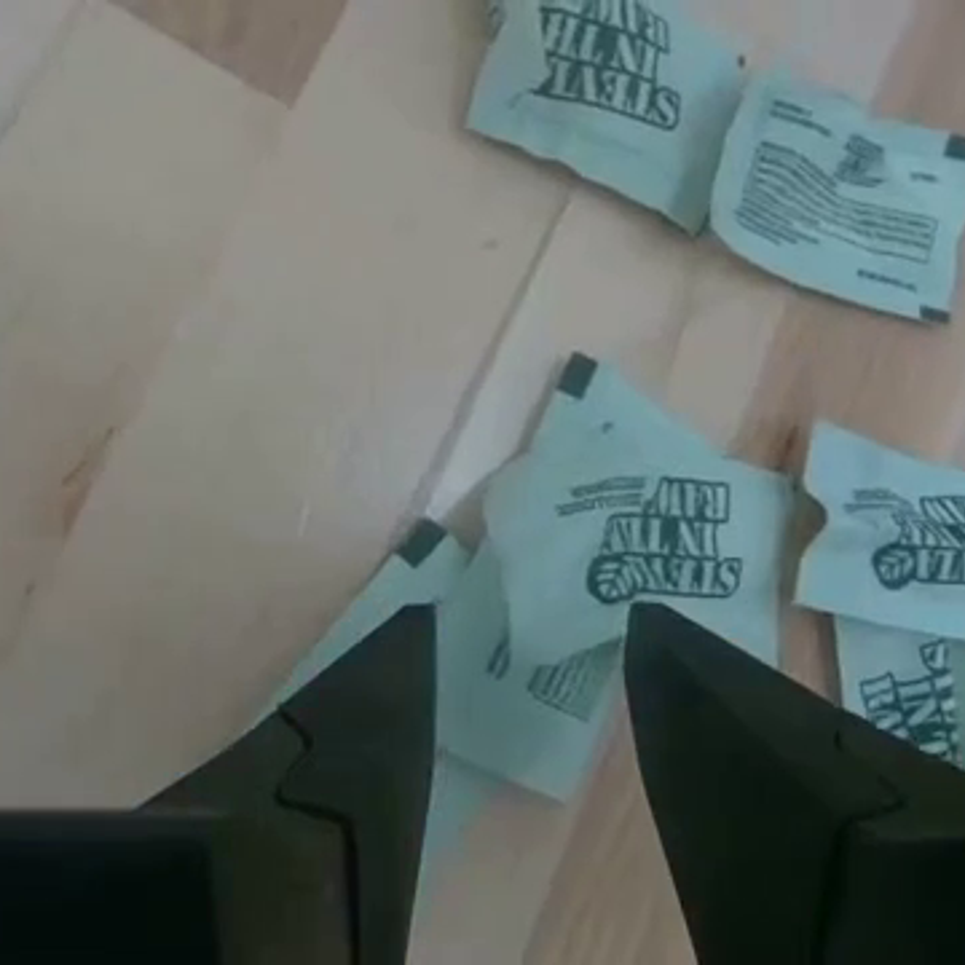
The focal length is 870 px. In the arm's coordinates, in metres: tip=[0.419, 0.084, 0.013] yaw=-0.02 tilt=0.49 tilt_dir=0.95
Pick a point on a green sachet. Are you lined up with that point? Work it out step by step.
Green sachet: pixel (604, 92)
Going straight down, the gripper lands at: (478, 617)
Offset right in the image ≈ 0.020 m
Offset up in the image ≈ 0.081 m
Image right, in the arm's axes = (cos(yaw), sin(yaw)) = (cos(-0.02), sin(-0.02)) = (1.000, -0.020)
Image up, in the arm's axes = (-sin(yaw), cos(yaw)) = (0.020, 1.000)
Move = offset right × image right + offset up × image up = 0.020 × (1.000, -0.020) + 0.081 × (0.020, 1.000) = (0.022, 0.081) m
Target = tip + move = (0.419, 0.084) + (0.022, 0.081) = (0.441, 0.165) m
Distance to move = √(0.022² + 0.081²) = 0.084 m
Lined up (within 0.02 m)? 0.084 ≥ 0.02, so no
